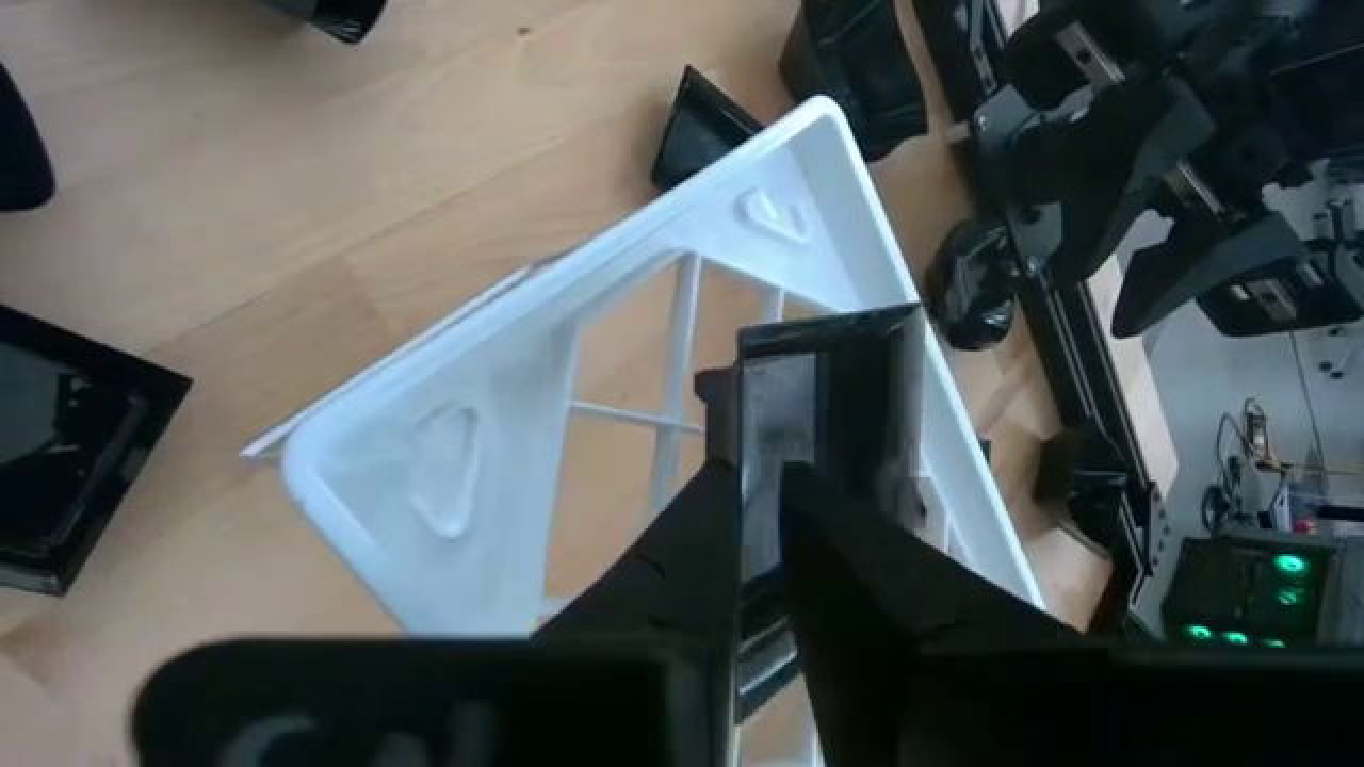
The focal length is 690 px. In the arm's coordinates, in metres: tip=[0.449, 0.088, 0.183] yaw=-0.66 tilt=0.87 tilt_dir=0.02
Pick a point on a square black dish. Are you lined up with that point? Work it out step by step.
Square black dish: pixel (92, 401)
Where the gripper would land if lowered straight down: (371, 487)
Offset right in the image ≈ -0.076 m
Offset up in the image ≈ 0.023 m
Image right, in the arm's axes = (cos(yaw), sin(yaw)) = (cos(-0.66), sin(-0.66)) = (0.790, -0.613)
Image up, in the arm's axes = (-sin(yaw), cos(yaw)) = (0.613, 0.790)
Move = offset right × image right + offset up × image up = -0.076 × (0.790, -0.613) + 0.023 × (0.613, 0.790) = (-0.046, 0.065) m
New position = tip + move = (0.449, 0.088) + (-0.046, 0.065) = (0.403, 0.153) m
Distance to move = √((-0.046)² + 0.065²) = 0.080 m
Lined up (within 0.02 m)? 0.080 ≥ 0.02, so no
